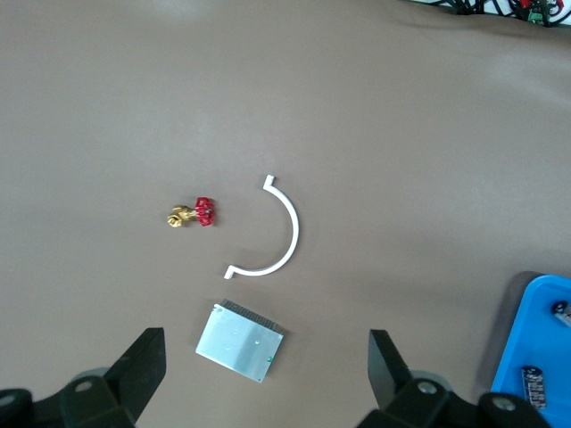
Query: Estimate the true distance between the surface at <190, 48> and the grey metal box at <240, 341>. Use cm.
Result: 52.3
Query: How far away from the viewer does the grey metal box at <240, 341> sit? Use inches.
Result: 23.7
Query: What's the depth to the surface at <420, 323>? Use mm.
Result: 606
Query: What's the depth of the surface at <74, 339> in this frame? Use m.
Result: 0.669
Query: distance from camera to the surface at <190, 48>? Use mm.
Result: 609
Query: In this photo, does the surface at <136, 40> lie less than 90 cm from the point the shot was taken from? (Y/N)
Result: Y
